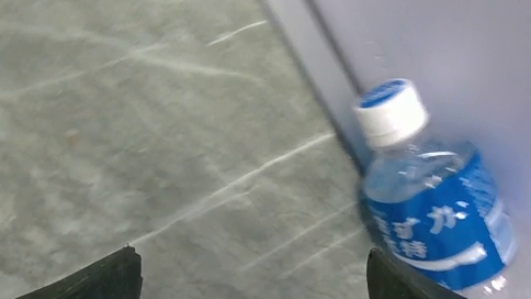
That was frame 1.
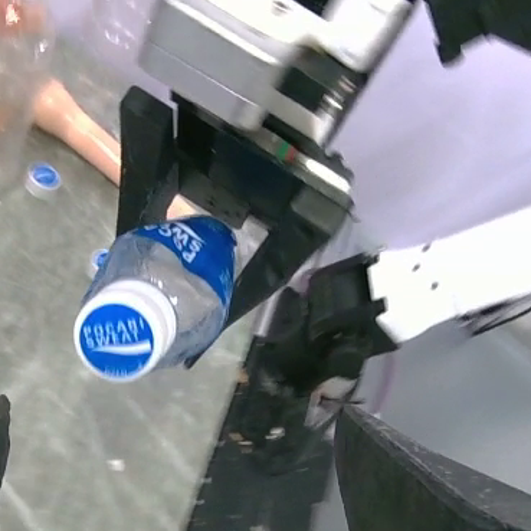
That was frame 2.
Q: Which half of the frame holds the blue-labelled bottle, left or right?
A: left
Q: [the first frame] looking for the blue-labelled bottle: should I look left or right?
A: right
